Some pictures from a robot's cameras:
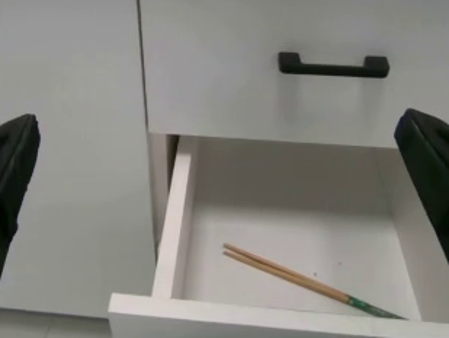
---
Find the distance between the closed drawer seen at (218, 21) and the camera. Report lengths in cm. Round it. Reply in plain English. The camera is separated from the closed drawer seen at (218, 21) by 45 cm.
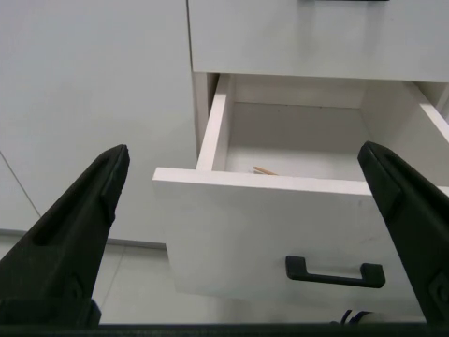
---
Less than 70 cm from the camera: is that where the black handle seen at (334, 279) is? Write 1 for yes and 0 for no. 1
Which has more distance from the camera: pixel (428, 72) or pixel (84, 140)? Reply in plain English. Between pixel (84, 140) and pixel (428, 72), the object deeper in the scene is pixel (84, 140).
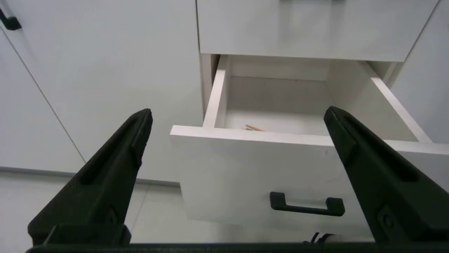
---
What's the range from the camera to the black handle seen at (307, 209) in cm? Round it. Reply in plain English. From the lens, the black handle seen at (307, 209) is about 33 cm away.
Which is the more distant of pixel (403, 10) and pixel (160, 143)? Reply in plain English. Checking pixel (403, 10) against pixel (160, 143), the farther from the camera turns out to be pixel (160, 143).
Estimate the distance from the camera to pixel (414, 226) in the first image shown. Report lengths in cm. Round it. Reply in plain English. The camera's distance to pixel (414, 226) in the first image shown comes out to 63 cm.
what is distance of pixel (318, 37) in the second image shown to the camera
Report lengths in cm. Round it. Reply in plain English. Pixel (318, 37) in the second image shown appears at a camera distance of 40 cm.
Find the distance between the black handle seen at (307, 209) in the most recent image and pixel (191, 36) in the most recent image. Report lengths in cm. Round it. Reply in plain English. The straight-line distance between the black handle seen at (307, 209) in the most recent image and pixel (191, 36) in the most recent image is 35 cm.
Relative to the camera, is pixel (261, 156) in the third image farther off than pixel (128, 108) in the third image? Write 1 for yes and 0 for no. 0
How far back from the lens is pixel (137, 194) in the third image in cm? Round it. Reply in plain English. The camera's distance to pixel (137, 194) in the third image comes out to 79 cm.
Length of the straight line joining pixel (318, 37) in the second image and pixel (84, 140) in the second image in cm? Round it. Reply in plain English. The Euclidean distance from pixel (318, 37) in the second image to pixel (84, 140) in the second image measures 42 cm.
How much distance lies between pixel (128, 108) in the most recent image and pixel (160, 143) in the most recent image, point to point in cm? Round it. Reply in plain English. Measured in 3D, the distance from pixel (128, 108) in the most recent image to pixel (160, 143) in the most recent image is 12 cm.
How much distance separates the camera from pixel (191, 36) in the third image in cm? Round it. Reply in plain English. Looking through the camera, pixel (191, 36) in the third image is about 42 cm away.
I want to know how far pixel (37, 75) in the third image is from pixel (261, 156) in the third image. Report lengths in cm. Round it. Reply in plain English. The distance from pixel (37, 75) in the third image to pixel (261, 156) in the third image is 54 cm.
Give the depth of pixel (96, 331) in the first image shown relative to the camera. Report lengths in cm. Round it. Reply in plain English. Pixel (96, 331) in the first image shown is at a depth of 89 cm.
